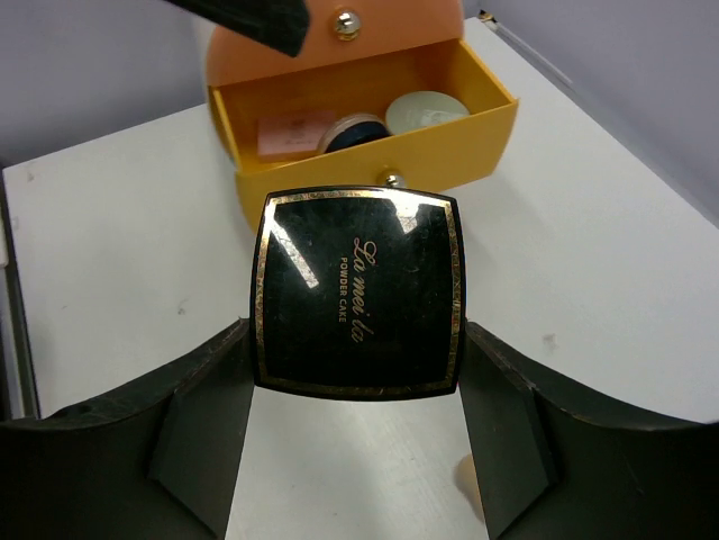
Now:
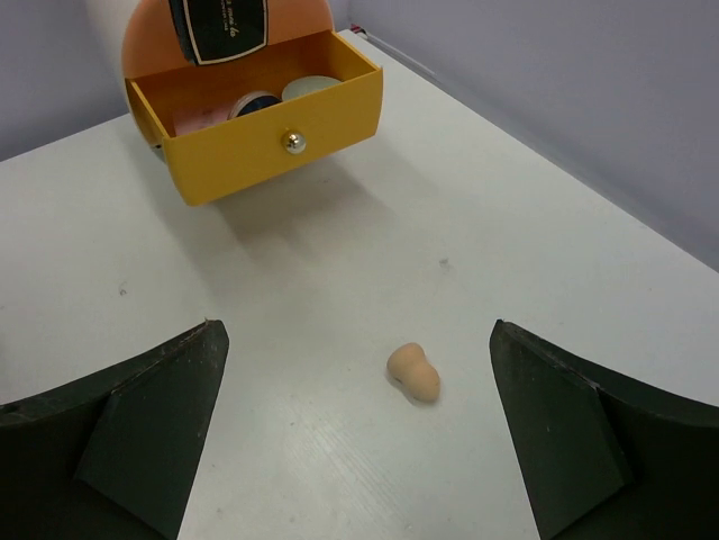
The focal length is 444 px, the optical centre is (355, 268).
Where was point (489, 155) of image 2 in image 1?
[628, 202]
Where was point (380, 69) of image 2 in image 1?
[515, 102]
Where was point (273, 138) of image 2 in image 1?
[369, 177]
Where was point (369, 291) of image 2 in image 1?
hidden
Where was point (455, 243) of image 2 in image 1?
[567, 315]
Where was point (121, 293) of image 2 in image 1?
[180, 312]
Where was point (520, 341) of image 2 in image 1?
on the gripper
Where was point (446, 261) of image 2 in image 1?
[552, 338]
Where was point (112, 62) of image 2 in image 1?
[200, 60]
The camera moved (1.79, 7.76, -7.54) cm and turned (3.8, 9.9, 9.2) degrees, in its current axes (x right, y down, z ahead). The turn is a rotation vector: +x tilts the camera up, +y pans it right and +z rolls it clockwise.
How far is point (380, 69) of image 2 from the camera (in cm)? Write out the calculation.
Same point in image 1: (515, 102)
Lens distortion: small
Without the rotation = (515, 102) rotated by (-3.8, -9.9, -9.2) degrees = (406, 125)
Disparity in y = 125 − 69 = 56 px
Pixels from centre = 125 − 268 = -143 px
Depth = (focal length × move down − pixels from centre × move ahead) / disparity = (444 × 7.76 − (-143) × (-7.54)) / 56 = (3445.44 − 1078.22) / 56 = 2367.22 / 56 = 42.3 cm
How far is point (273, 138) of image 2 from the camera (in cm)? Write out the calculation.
Same point in image 1: (369, 177)
Lens distortion: small
Without the rotation = (369, 177) rotated by (-3.8, -9.9, -9.2) degrees = (280, 211)
Disparity in y = 211 − 138 = 73 px
Pixels from centre = 211 − 268 = -57 px
Depth = (focal length × move down − pixels from centre × move ahead) / disparity = (444 × 7.76 − (-57) × (-7.54)) / 73 = (3445.44 − 429.78) / 73 = 3015.66 / 73 = 41.3 cm
